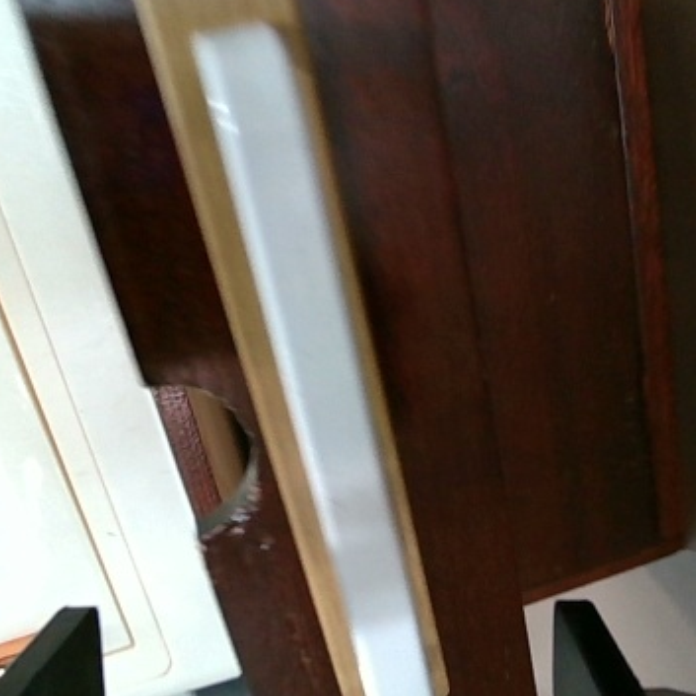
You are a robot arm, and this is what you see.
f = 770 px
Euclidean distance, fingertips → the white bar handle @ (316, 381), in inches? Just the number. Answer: 2.1
